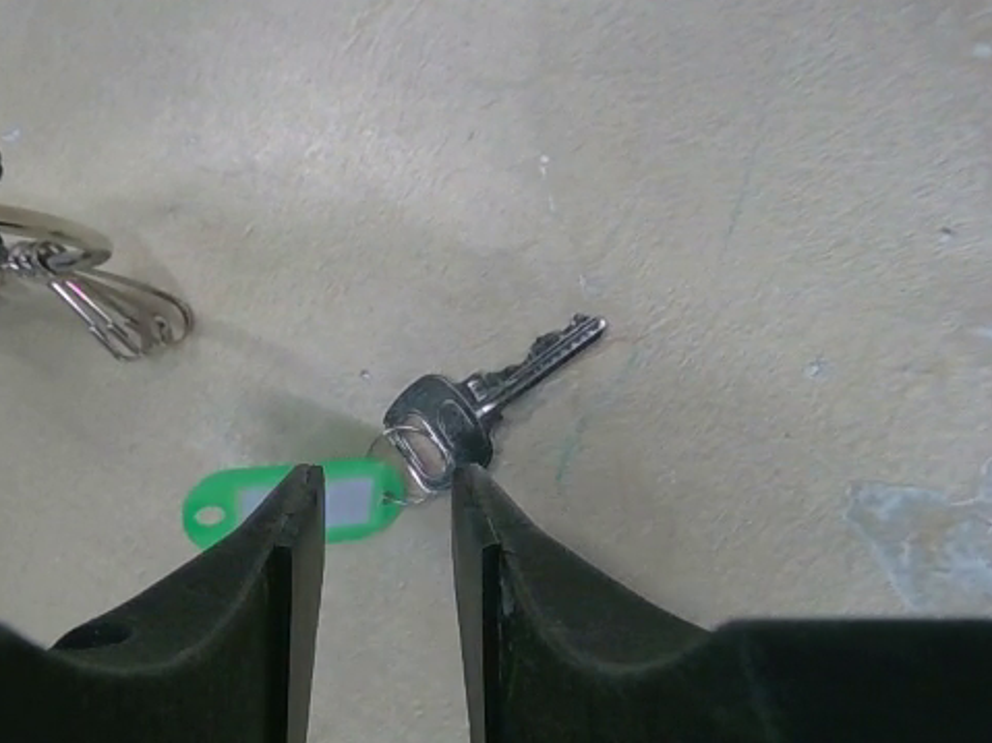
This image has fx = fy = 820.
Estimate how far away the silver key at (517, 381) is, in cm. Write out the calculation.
Physical size ≈ 5.3 cm
Edges: (402, 452), (605, 328)
Size in the image = √((605 - 402)² + (452 - 328)²) = 238 px
Distance = focal length · physical size / size in the image = 820 · 5.3 / 238 = 18.3 cm
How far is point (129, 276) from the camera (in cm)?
20.5
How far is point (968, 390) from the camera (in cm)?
14.7
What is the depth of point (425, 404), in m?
0.182
